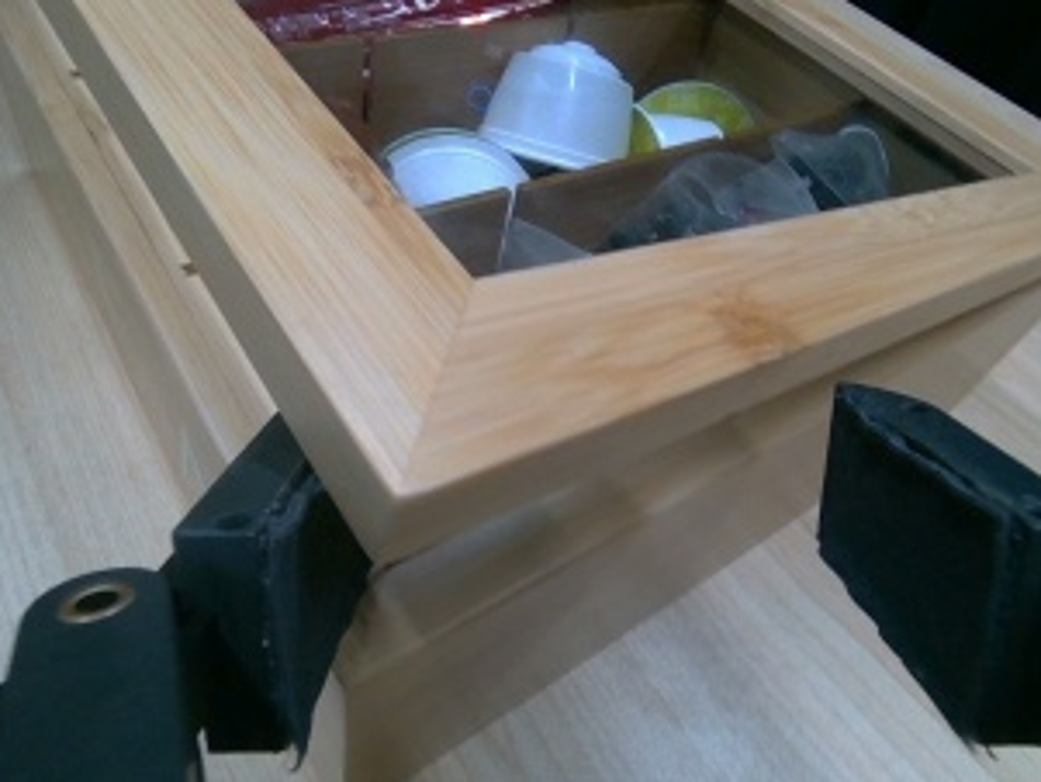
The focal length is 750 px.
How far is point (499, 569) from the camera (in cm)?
10.8
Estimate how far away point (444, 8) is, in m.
0.252
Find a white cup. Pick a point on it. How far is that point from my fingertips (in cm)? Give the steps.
Where the fingertips would meet: pixel (590, 424), depth ≈ 11.2 cm
White cup: pixel (562, 108), depth ≈ 20.8 cm
Forward = object depth - fingertip depth = 20.8 - 11.2 = 9.6 cm
Right of the fingertips ≈ 0.0 cm
Down from the fingertips ≈ -8.2 cm
Total distance = sqrt(forward^2 + right^2 + down^2) = sqrt(9.6^2 + 0.0^2 + (-8.2)^2) = 12.6 cm
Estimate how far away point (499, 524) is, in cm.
11.3
